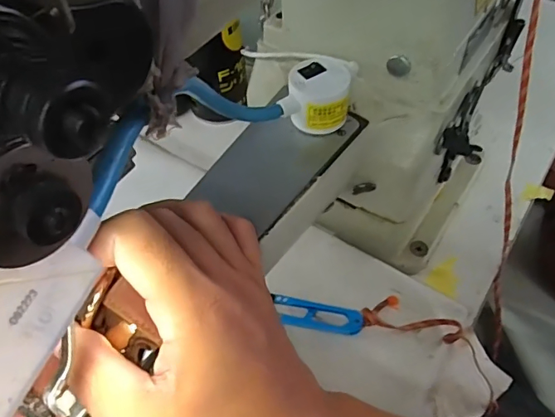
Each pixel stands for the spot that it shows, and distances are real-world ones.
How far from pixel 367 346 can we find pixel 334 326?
0.090 ft

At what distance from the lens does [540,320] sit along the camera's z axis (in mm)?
604

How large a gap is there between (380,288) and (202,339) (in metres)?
0.234

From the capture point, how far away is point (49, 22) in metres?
0.086

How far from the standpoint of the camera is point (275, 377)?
0.191m

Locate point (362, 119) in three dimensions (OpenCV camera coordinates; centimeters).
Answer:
(5.4, -5.7, 31.2)

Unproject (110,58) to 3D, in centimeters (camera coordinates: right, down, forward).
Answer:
(-3.5, -3.2, 10.4)

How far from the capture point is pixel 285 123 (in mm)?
308

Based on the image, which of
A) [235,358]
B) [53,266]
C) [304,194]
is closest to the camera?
[53,266]

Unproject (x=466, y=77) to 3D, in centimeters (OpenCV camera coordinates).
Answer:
(12.7, -8.8, 32.8)

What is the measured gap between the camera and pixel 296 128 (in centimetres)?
30.6

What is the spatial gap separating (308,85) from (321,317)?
177 millimetres

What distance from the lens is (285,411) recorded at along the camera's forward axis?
0.187 m

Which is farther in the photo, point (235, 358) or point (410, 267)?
point (410, 267)

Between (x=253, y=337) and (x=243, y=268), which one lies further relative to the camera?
(x=243, y=268)

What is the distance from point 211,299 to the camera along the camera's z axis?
18.3cm

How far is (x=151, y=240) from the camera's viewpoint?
18.9 centimetres

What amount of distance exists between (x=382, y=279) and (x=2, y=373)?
1.050 feet

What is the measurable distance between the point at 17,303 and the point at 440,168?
360 millimetres

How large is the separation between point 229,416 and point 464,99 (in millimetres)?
267

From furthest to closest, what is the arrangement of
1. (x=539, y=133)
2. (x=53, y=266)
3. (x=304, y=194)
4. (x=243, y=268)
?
1. (x=539, y=133)
2. (x=304, y=194)
3. (x=243, y=268)
4. (x=53, y=266)

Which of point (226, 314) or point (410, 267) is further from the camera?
point (410, 267)

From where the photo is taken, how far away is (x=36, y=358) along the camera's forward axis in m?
0.109
